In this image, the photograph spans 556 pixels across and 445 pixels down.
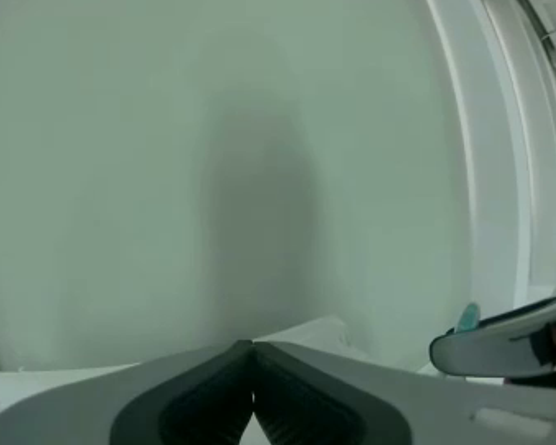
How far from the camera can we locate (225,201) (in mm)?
400

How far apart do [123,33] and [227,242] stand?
411mm

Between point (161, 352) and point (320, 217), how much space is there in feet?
1.24

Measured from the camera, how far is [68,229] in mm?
294

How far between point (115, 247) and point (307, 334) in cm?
30.3

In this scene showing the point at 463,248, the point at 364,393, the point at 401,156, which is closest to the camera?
the point at 364,393

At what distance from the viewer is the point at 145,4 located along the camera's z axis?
0.33 meters

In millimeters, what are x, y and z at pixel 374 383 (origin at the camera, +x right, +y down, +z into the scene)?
(29, 46, 63)

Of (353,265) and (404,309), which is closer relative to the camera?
(353,265)

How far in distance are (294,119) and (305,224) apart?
203mm

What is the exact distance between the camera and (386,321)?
586 millimetres

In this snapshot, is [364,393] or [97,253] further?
[97,253]

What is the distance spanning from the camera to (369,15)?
573 mm

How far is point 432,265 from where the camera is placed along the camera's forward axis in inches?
26.47

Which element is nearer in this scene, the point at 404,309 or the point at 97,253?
the point at 97,253

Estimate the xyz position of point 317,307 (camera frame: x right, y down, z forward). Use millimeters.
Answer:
(81, 171, 484)

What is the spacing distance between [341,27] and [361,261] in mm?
573

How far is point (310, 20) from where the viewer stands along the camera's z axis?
18.93 inches

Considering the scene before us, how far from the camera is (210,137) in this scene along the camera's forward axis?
0.39 metres

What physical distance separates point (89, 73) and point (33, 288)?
0.35 m

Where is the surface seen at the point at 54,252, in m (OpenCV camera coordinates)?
(-0.330, 0.045, 0.284)

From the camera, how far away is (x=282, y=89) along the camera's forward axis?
44.7 centimetres

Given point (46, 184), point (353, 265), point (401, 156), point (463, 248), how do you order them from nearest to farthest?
point (46, 184)
point (353, 265)
point (401, 156)
point (463, 248)
